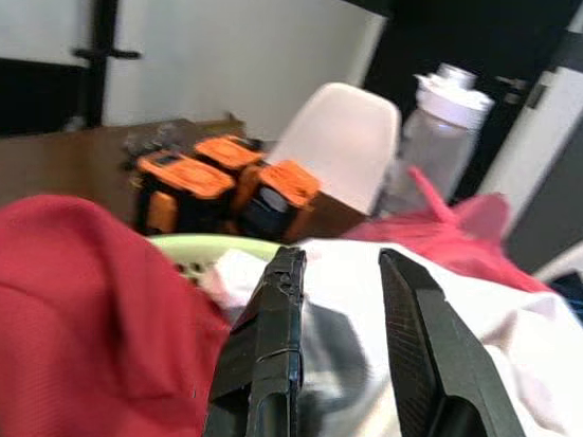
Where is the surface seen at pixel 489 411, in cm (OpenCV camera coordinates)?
(3.0, 2.9, 6.5)

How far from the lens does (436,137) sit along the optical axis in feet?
1.375

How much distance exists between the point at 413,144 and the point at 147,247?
1.144 ft

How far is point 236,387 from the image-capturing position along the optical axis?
0.227 ft

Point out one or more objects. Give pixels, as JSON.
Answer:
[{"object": "white shirt", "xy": [510, 382]}]

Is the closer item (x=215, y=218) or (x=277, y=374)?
(x=277, y=374)

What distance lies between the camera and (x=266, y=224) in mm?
434

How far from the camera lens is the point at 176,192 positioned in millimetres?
373

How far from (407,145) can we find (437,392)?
1.345ft

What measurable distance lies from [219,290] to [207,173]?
0.586 ft

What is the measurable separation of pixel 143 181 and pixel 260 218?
119 mm

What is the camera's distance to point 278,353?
74 mm

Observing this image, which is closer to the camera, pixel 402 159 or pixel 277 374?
pixel 277 374

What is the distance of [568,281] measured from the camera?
80.3 cm

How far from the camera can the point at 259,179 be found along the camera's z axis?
430 millimetres

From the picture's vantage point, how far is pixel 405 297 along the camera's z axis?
0.280 ft

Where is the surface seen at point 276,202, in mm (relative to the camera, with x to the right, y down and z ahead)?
(-15, -16, 423)

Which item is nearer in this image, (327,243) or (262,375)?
(262,375)
